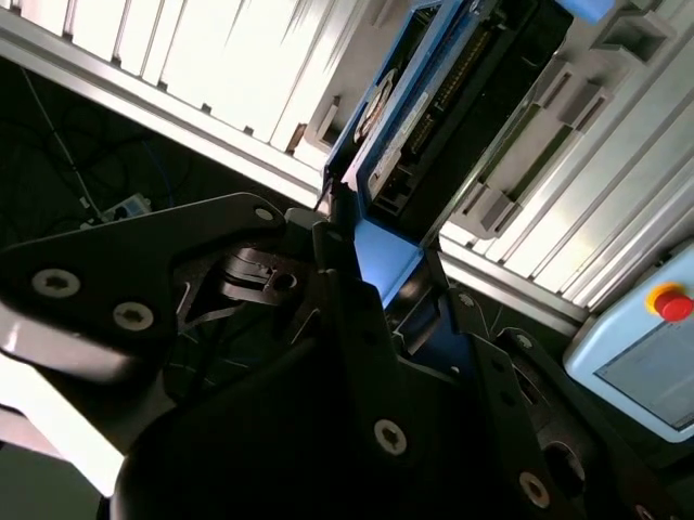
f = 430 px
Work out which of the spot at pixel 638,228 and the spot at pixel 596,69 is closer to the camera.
Pretty sure it's the spot at pixel 596,69.

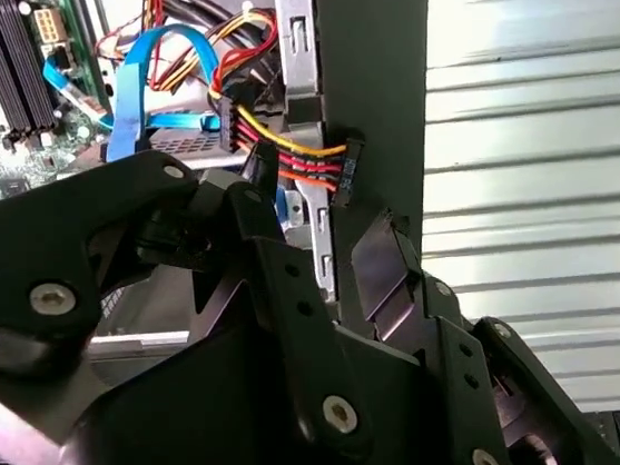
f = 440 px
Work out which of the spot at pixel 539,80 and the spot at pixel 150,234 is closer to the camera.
Pretty sure it's the spot at pixel 150,234.

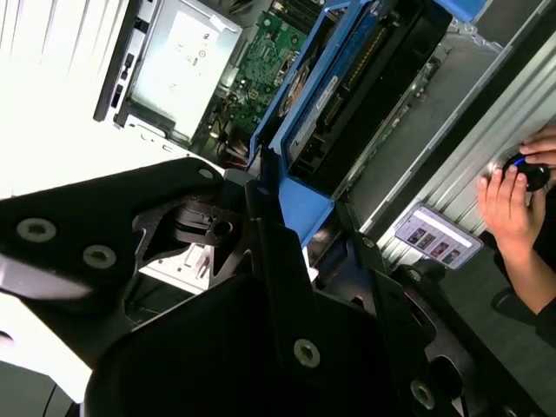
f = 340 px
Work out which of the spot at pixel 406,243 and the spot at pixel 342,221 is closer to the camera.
Pretty sure it's the spot at pixel 342,221.

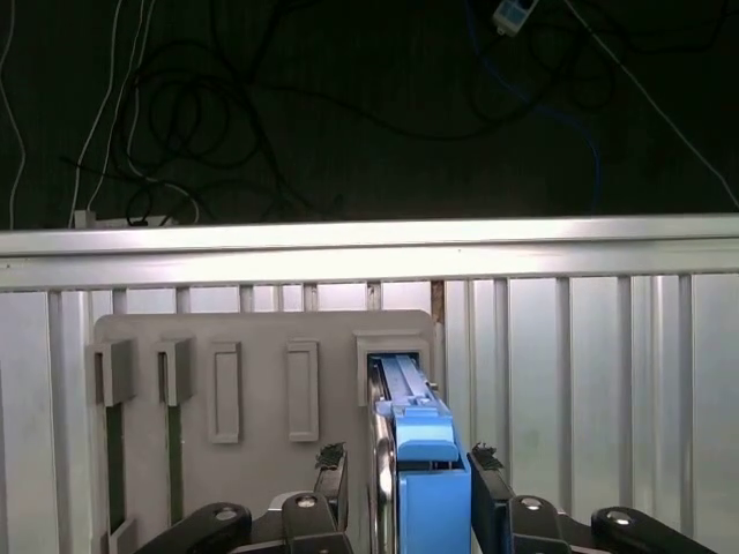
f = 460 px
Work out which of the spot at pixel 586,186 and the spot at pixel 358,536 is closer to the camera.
Pretty sure it's the spot at pixel 358,536.

